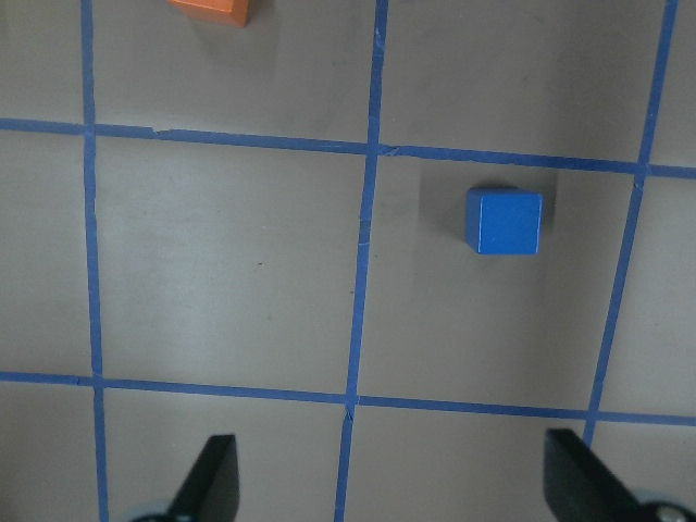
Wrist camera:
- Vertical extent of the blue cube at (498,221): 51 mm
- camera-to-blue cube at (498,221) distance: 404 mm
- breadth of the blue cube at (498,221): 61 mm
